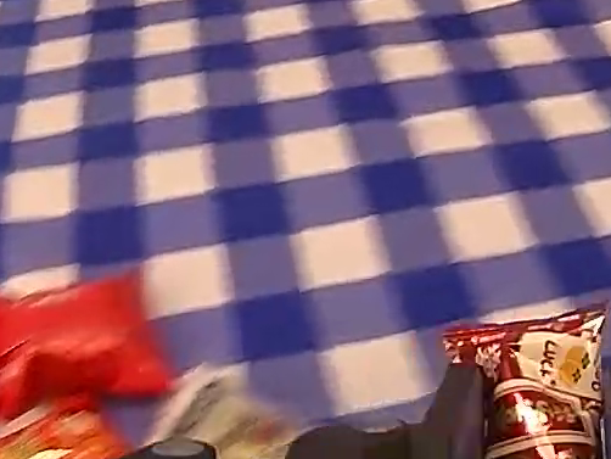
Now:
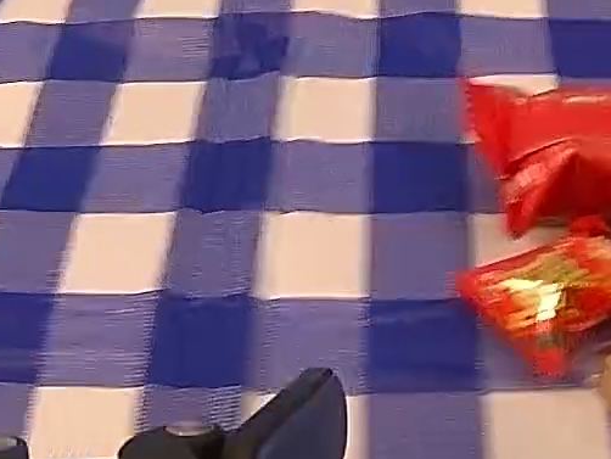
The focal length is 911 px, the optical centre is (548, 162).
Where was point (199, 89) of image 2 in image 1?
out of view
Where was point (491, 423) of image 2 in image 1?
out of view
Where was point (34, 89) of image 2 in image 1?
out of view
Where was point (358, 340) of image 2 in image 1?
out of view
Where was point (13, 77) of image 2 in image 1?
out of view
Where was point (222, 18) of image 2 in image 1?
out of view
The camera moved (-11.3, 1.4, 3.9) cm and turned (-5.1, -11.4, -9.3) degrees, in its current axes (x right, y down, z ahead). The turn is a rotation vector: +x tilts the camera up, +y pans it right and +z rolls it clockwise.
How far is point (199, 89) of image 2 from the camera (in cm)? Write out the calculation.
Same point in image 1: out of view, so can't triangulate
Depth by eye ~ 26.5 cm
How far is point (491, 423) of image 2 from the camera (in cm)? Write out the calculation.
Same point in image 1: out of view, so can't triangulate
Depth by eye ~ 20.1 cm
